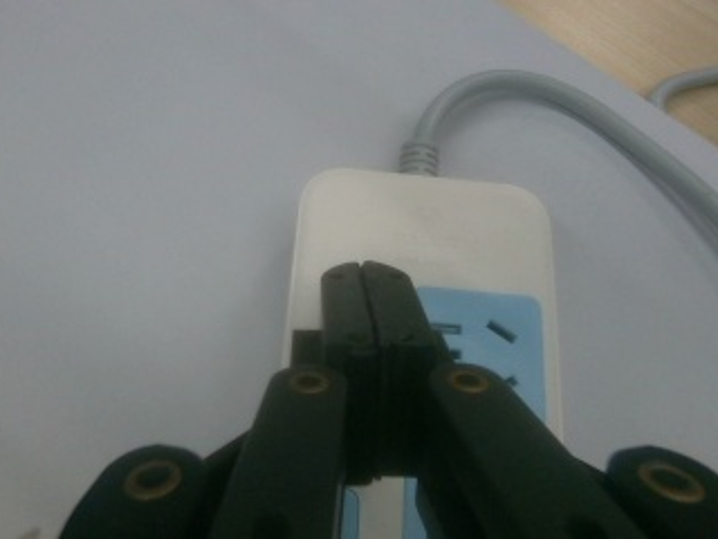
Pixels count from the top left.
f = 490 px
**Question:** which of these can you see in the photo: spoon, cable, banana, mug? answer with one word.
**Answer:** cable

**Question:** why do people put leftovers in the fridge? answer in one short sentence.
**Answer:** the cold slows down bacteria so the food stays safe to eat for longer.

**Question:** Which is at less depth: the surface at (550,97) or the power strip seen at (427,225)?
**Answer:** power strip seen at (427,225)

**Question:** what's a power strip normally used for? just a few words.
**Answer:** plugging in several electrical devices

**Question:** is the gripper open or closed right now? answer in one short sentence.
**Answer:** the gripper is closed, with its two fingertips pressed together.

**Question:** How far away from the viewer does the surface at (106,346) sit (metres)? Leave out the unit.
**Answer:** 0.144

